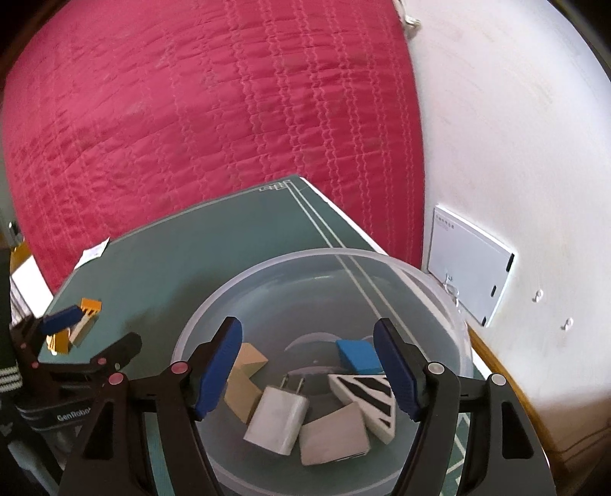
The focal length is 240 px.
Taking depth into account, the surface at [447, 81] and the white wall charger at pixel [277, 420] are 90.0cm apart.
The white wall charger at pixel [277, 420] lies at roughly 12.0cm from the camera.
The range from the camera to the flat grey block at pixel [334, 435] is 10.3cm.
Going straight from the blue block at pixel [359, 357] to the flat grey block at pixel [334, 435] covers 6.0cm.
